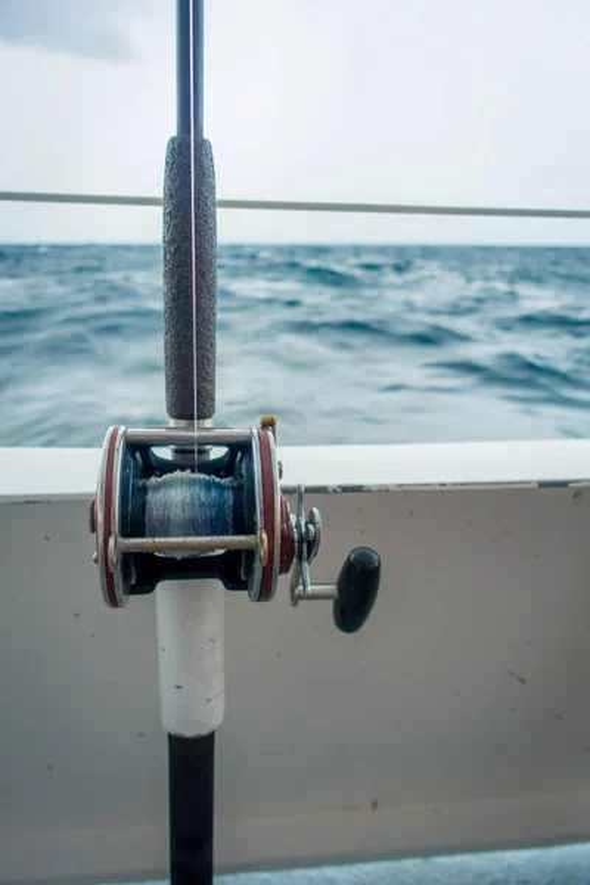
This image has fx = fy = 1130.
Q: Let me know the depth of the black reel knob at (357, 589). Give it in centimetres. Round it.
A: Around 62 cm.
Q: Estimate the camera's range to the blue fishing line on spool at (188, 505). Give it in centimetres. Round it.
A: Around 58 cm.
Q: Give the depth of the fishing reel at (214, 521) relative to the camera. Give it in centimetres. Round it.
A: Around 59 cm.
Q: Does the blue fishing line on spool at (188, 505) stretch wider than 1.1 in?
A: Yes.
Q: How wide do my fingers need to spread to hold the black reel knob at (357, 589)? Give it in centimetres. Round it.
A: Around 2 cm.
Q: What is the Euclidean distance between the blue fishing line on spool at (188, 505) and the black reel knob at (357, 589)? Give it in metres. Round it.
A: Around 0.11 m.
